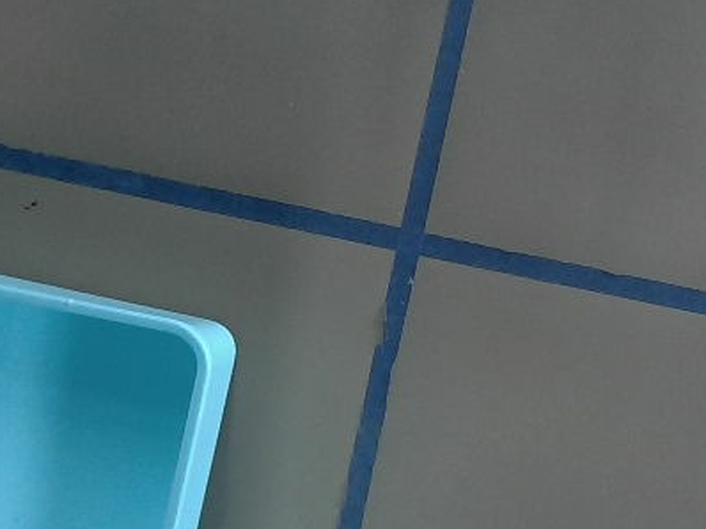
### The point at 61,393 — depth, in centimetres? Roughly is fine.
approximately 36 cm

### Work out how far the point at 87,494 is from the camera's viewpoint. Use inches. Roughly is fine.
approximately 14 in

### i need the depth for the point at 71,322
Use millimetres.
approximately 358 mm

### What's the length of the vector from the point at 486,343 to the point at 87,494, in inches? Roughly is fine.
approximately 7 in

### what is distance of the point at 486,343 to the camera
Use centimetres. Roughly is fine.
approximately 36 cm

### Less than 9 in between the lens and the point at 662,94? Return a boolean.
false

